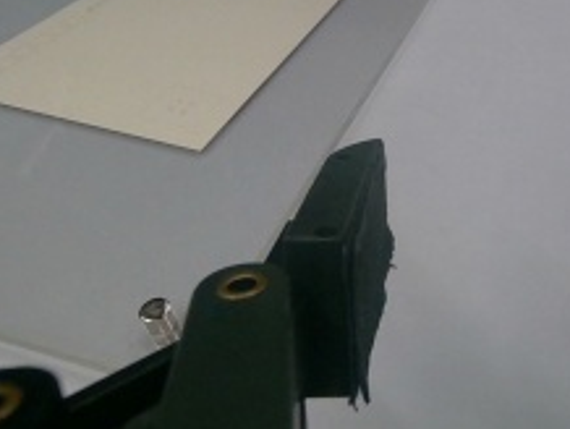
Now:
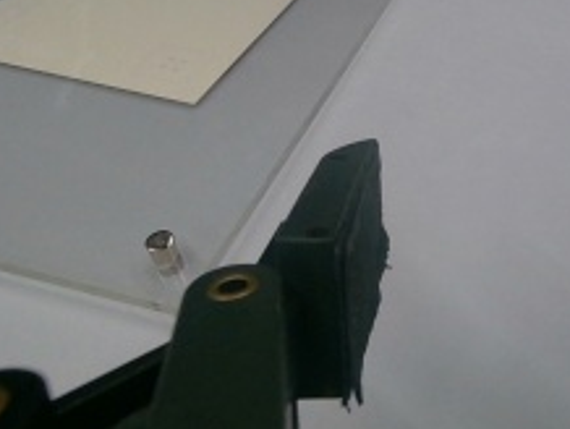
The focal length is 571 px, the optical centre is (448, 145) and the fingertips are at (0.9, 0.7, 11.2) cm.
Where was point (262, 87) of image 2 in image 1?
[272, 131]
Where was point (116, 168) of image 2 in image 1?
[116, 223]
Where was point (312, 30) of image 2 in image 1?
[325, 67]
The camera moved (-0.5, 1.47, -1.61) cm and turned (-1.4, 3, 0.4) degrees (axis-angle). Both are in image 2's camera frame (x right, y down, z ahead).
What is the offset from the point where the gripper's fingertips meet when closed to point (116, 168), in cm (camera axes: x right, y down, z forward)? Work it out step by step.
Same point in image 1: (116, 223)
Lens distortion: small
With the camera's turn undone = (116, 223) rotated by (1.4, -3, -0.4) degrees = (76, 214)
Disparity in y = 214 - 168 = 46 px
Pixels from centre = 214 - 145 = 69 px
Depth = (focal length * move down - pixels from centre * move ahead) / disparity = (571 * 1.47 - 69 * (-1.61)) / 46 = (839.37 - (-111.09)) / 46 = 950.46 / 46 = 20.7 cm
Right of the camera: about -12.2 cm
Down from the camera: about 0.8 cm
Offset = (right, down, depth) - fingertips = (-12.2, 0.8, 20.7) - (0.9, 0.7, 11.2) = (-13.1, 0.1, 9.5) cm
If I closed now, would that point be between the fingertips? no
